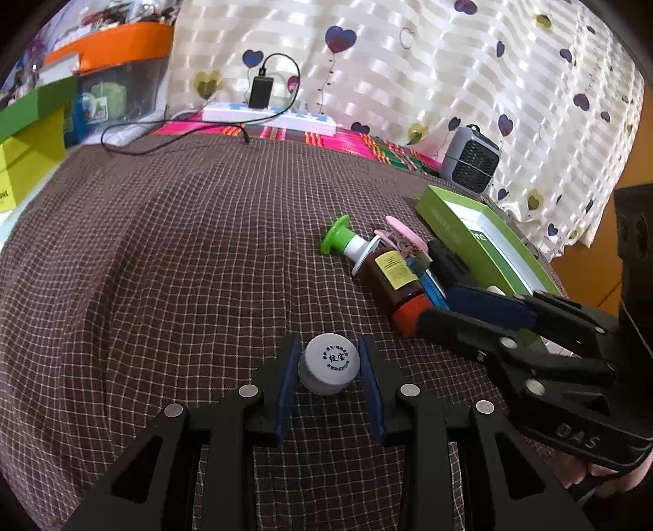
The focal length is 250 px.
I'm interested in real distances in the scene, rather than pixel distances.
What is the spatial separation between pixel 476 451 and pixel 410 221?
0.824ft

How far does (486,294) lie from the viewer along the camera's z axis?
0.415 ft

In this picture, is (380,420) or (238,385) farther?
(238,385)

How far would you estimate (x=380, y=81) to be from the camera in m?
0.410

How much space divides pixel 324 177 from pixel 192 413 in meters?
0.271

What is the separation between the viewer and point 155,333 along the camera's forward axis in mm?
110

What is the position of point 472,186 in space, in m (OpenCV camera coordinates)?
(0.299, -0.185, 0.423)

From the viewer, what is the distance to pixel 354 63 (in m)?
0.375

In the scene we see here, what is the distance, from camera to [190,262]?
0.489 ft

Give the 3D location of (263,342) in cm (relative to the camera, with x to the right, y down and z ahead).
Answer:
(-3.3, 3.4, 12.7)

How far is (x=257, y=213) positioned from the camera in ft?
0.651

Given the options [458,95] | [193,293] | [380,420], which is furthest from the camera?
[458,95]

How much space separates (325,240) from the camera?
169 mm

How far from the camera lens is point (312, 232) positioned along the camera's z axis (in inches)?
8.01

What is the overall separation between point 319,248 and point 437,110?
1.741ft

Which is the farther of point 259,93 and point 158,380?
point 259,93

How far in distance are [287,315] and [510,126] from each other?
2.532 feet

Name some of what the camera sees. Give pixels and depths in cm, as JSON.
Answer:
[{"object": "small white-capped grey bottle", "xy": [329, 368], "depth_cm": 10.7}]
